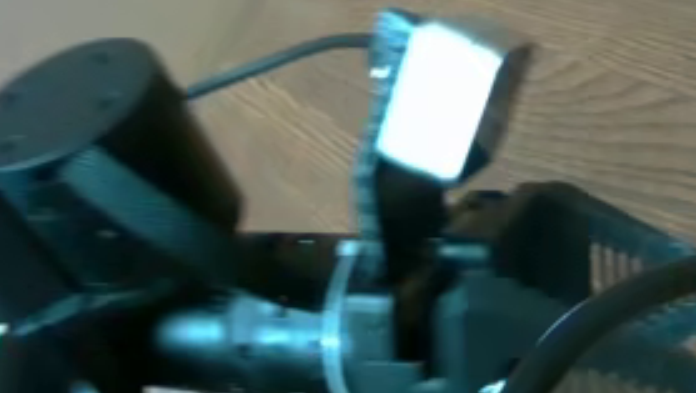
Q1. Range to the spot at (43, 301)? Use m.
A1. 0.256 meters

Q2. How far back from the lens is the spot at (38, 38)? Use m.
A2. 0.874 meters

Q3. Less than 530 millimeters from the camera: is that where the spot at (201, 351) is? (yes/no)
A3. yes

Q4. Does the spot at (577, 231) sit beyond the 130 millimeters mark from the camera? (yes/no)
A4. yes

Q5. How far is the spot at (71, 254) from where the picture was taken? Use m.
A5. 0.243 meters

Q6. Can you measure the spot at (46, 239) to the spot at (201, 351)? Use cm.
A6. 5.9 centimeters

